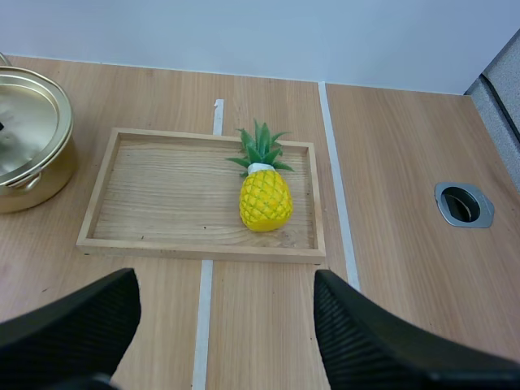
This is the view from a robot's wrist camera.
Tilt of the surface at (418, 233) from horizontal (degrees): 0 deg
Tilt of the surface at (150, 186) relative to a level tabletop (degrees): 0 deg
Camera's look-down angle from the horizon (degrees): 59 deg
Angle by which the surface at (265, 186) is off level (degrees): 11 deg
